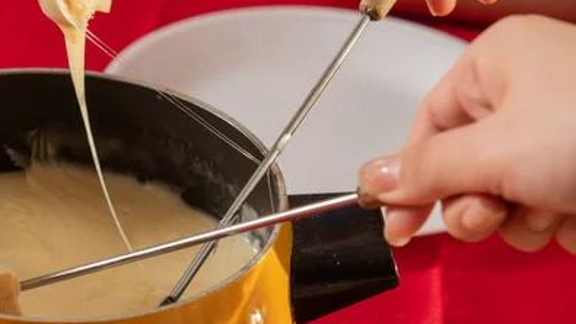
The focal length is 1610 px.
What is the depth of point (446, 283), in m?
0.706
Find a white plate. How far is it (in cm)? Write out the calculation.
Pixel: (288, 72)
Edge pixels: (121, 51), (419, 104)
Size in pixels = sqrt((419 - 121)**2 + (104 - 51)**2) = 303 px
Actual size ~ 16.2 cm
Depth = focal length * actual size / size in pixels = 1610 * 16.2 / 303 = 86.1 cm
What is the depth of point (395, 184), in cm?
51.8
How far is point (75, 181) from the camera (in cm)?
66.6
